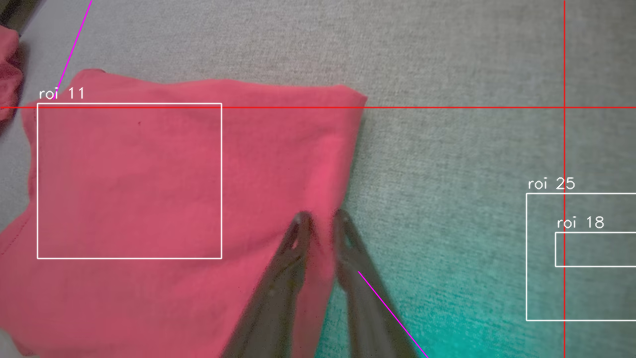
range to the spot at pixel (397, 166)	10.1 cm.
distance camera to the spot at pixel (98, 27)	21.4 cm.
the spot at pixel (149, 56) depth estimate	17.1 cm.
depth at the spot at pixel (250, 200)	10.3 cm.
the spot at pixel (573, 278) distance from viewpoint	7.7 cm.
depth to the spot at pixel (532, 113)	9.0 cm.
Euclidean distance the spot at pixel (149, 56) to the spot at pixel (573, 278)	26.0 cm.
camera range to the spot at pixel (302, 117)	9.9 cm.
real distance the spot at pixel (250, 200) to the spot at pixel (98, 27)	26.1 cm.
